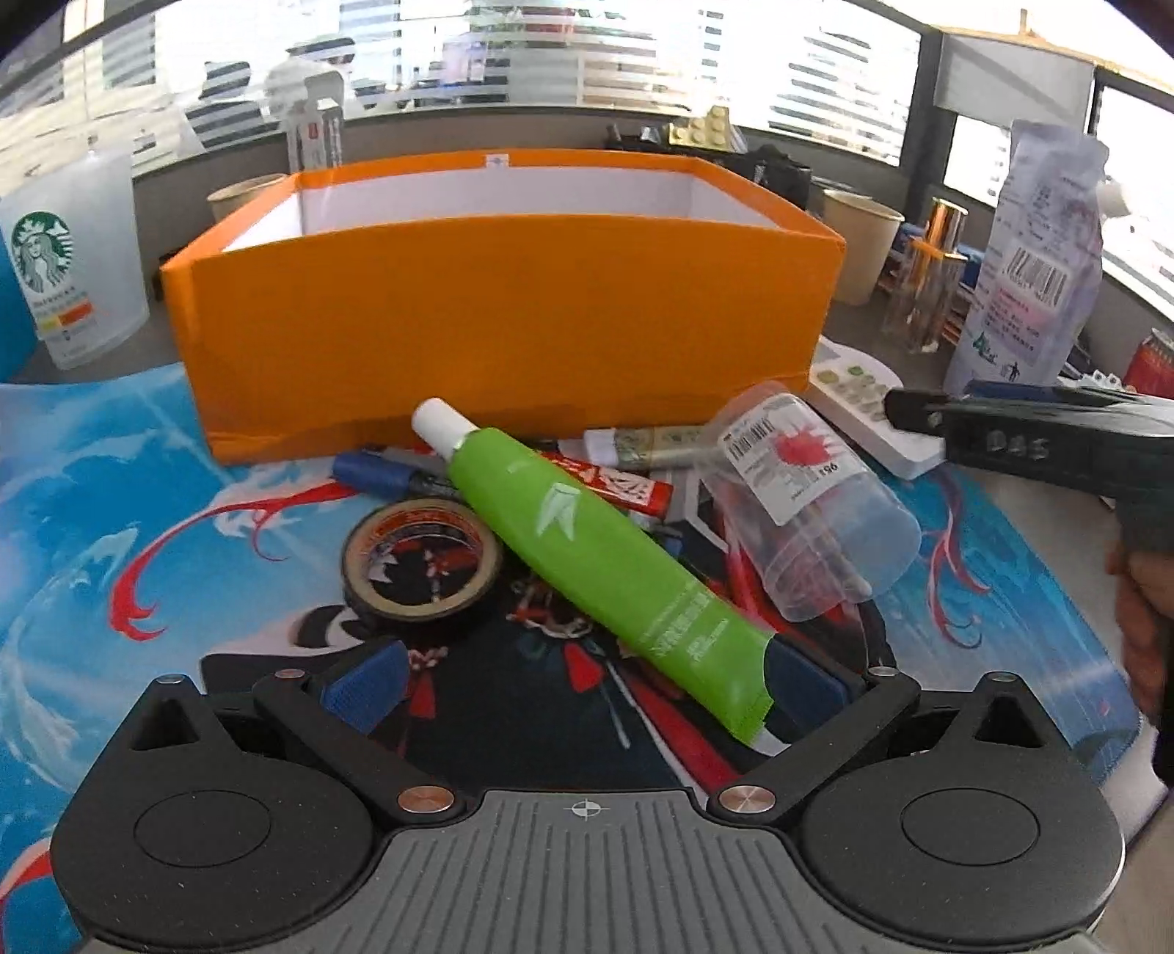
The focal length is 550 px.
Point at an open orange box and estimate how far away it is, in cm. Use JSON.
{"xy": [498, 308], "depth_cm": 20.7}
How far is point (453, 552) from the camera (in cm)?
19.5
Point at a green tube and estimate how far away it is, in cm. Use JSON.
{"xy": [588, 566], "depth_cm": 16.4}
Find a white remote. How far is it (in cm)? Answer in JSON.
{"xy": [866, 410], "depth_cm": 25.5}
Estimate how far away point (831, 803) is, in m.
0.054
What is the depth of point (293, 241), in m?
0.166
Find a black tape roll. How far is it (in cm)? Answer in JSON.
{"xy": [422, 569], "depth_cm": 18.8}
